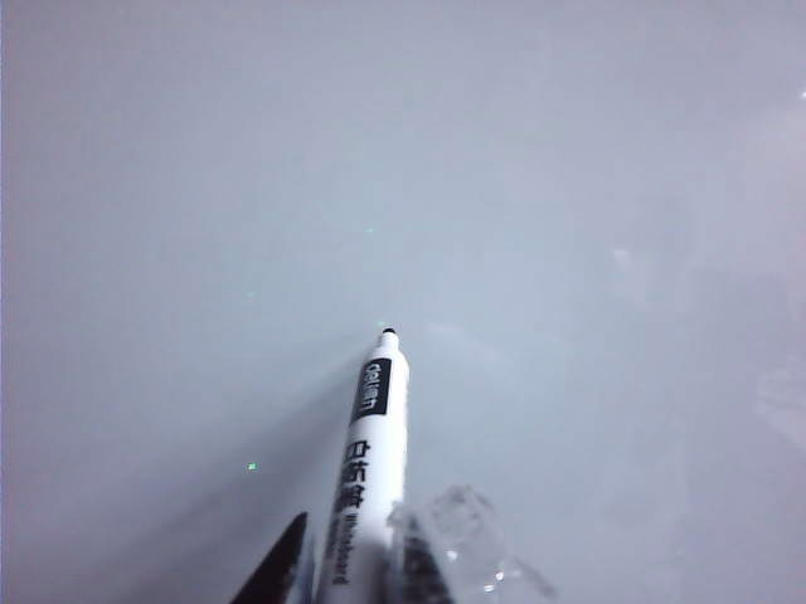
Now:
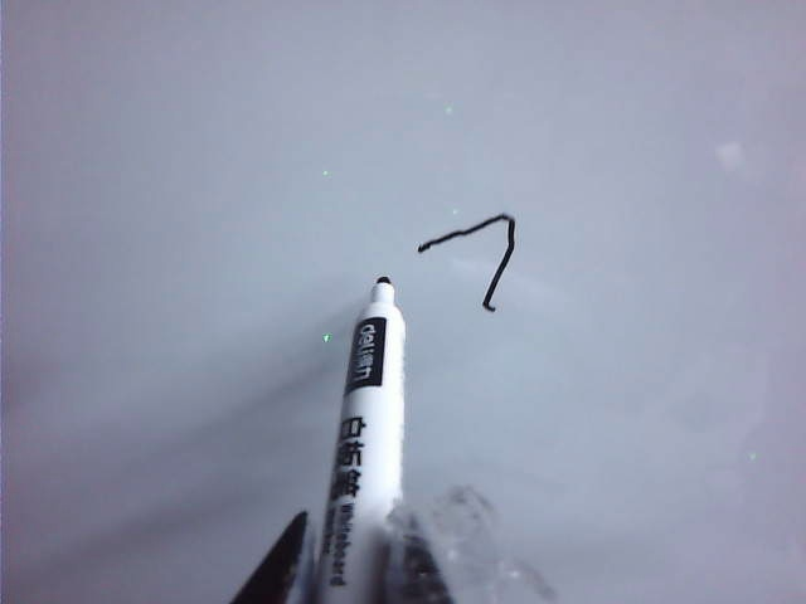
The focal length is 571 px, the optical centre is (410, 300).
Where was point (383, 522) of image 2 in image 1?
moved
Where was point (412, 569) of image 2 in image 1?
on the gripper
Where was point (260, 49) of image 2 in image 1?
[217, 221]
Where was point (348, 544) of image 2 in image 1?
on the gripper
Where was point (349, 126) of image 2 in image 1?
[301, 285]
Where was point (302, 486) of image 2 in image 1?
out of view
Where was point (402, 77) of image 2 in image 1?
[348, 243]
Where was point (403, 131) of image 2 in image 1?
[351, 288]
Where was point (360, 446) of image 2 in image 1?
moved
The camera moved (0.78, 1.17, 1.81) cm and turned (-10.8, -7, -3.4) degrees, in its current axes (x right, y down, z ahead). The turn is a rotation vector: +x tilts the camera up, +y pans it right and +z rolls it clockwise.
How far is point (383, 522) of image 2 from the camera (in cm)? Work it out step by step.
In image 1: it moved, so can't triangulate
Depth by eye ≈ 10.2 cm
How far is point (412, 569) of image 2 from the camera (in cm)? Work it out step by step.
In image 1: it moves with the camera, so can't triangulate
Depth by eye ≈ 8.6 cm
